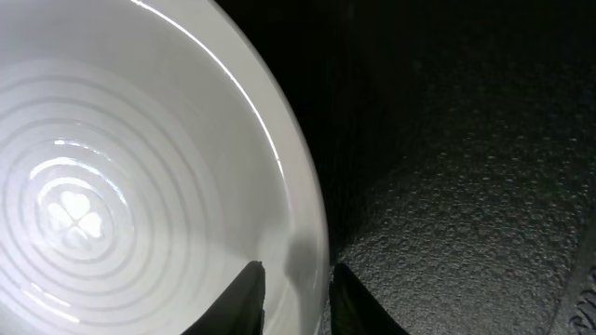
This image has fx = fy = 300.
3D dist the spot at 125,20 to the spot at 406,239 ... 4.5 inches
the spot at 576,314 depth estimate ... 3.8 inches
estimated depth of the spot at 406,239 ... 3.9 inches
